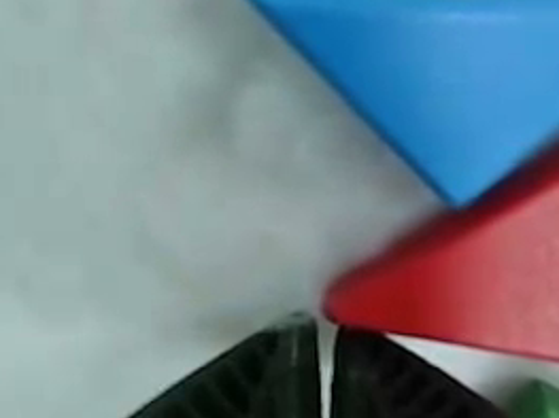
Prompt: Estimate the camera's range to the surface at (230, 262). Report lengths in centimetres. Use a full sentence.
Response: The camera is separated from the surface at (230, 262) by 12.1 cm.

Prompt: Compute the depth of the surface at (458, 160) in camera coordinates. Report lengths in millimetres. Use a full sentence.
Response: Measured from the camera, the surface at (458, 160) is 104 mm away.

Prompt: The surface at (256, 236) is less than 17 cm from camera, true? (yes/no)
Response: yes

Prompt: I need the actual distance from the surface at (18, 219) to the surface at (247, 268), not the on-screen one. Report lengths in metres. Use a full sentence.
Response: Taking depth into account, the surface at (18, 219) and the surface at (247, 268) are 0.028 m apart.

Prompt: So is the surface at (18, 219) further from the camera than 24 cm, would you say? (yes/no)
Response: no

